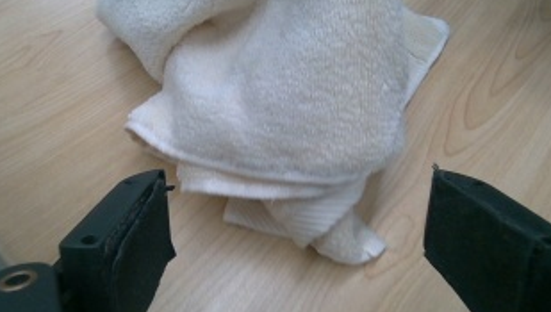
Next, the distance between pixel column 460, row 259 and pixel column 364, row 109. Answer in millimetres. Answer in a sentence.
Answer: Measured point to point, pixel column 460, row 259 and pixel column 364, row 109 are 86 mm apart.
Checking: how far is pixel column 321, row 289 from my camera right now? Answer in millimetres. Answer in a sentence.
Answer: Seen from the camera, pixel column 321, row 289 lies at a depth of 193 mm.
Report the depth value at pixel column 364, row 109. Answer in millimetres. Answer in a sentence.
Answer: The camera is separated from pixel column 364, row 109 by 162 mm.
Who's closer to the camera, pixel column 163, row 49 or pixel column 295, row 221? Answer in a sentence.
Answer: Of pixel column 163, row 49 and pixel column 295, row 221, the one in front from the camera's view is pixel column 295, row 221.
What's farther from the viewpoint: pixel column 460, row 259 or pixel column 180, row 56? Answer in a sentence.
Answer: Between pixel column 460, row 259 and pixel column 180, row 56, the one lying at greater depth is pixel column 180, row 56.
What's the z-distance of pixel column 314, row 234 from the camera? Answer in millimetres. Answer in a sentence.
Answer: Pixel column 314, row 234 appears at a camera distance of 186 mm.
Let me check the distance from pixel column 314, row 234 to pixel column 163, row 49. Answer in millimetres. Answer in a sentence.
Answer: In the real scene, pixel column 314, row 234 and pixel column 163, row 49 are separated by 131 mm, point to point.
